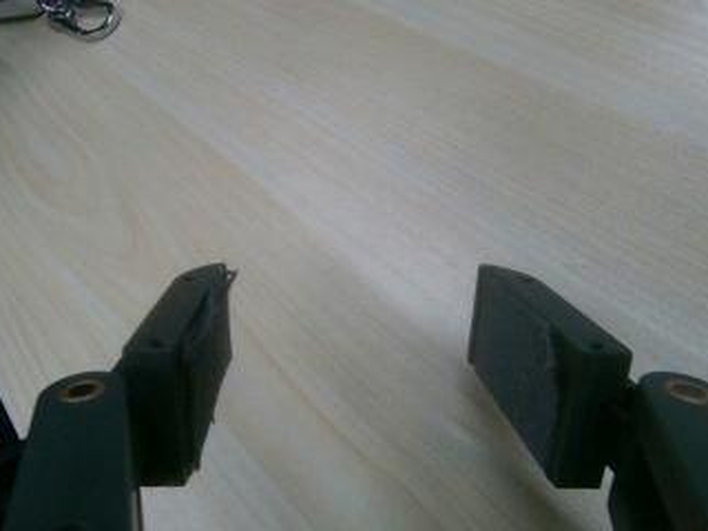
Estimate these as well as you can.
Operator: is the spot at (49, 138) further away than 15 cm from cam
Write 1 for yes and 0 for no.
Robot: 1
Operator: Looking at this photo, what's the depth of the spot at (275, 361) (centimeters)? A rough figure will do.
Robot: Approximately 14 cm.
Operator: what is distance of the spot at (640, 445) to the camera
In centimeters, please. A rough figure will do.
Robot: Approximately 7 cm.
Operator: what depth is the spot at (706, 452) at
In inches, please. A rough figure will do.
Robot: Approximately 2 in.
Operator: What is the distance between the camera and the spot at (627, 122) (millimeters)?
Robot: Approximately 145 mm.
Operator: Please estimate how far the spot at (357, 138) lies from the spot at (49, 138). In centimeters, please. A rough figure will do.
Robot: Approximately 14 cm.
